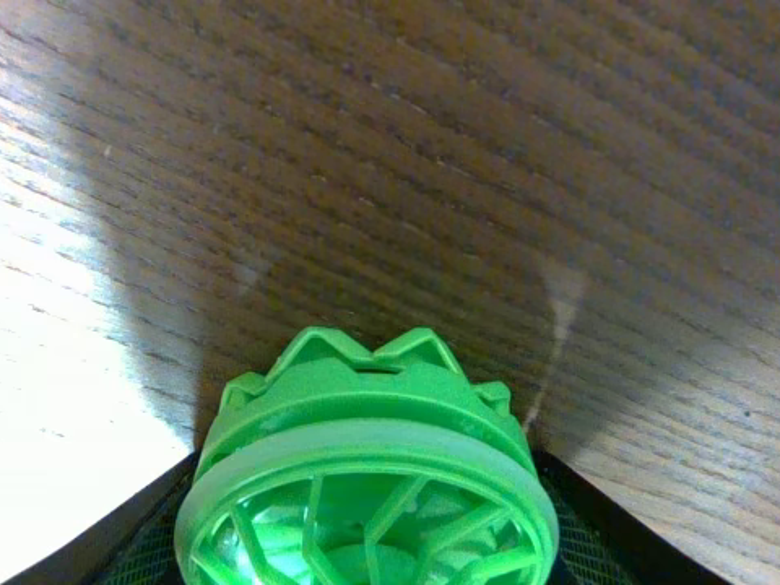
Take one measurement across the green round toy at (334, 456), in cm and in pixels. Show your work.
Physical size ≈ 4.6 cm
Edges: (202, 456), (530, 456)
Apparent size = 530 - 202 = 328 px
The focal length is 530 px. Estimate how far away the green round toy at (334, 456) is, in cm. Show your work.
Depth = focal length × physical size / apparent size = 530 × 4.6 / 328 = 7.4 cm
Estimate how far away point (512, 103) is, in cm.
6.2
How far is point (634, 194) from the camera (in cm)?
6.8
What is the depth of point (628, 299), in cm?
7.7
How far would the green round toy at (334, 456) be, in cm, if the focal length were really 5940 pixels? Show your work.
Depth = focal length × physical size / apparent size = 5940 × 4.6 / 328 = 83.3 cm
